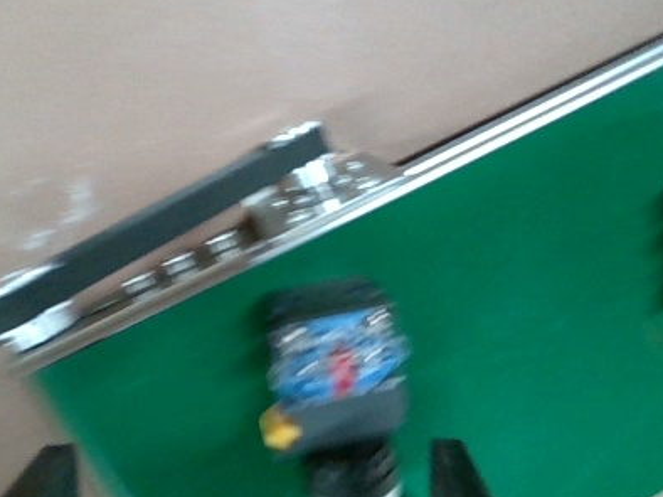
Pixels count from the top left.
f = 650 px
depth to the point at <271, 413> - 0.205 metres
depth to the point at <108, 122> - 0.242 metres
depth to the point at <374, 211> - 0.201 metres
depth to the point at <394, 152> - 0.270 metres
